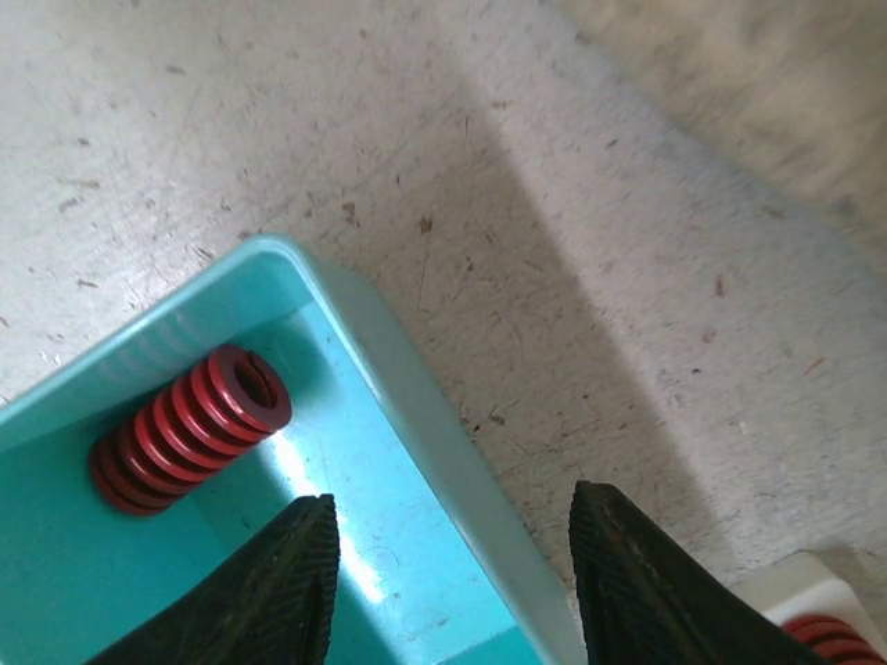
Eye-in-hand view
In the wrist camera image, what side-to-side and up-down translation aligns the tool tip with the teal bin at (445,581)? A rough figure will do. Write numbers in words.
Answer:
Zero millimetres to the right, eighty-three millimetres down.
Does the large red spring at (229,402) appear on the left or right relative to the tool tip?
Answer:
Left.
How far does the arm still need to advance before the fingertips are even with the large red spring at (229,402)? A rough figure will do. Write numbers in words.
Answer:
Forty-eight millimetres.
How far must you still advance to be level with the teal bin? A rough figure will do. Write numbers in words.
Answer:
Fifty-one millimetres.
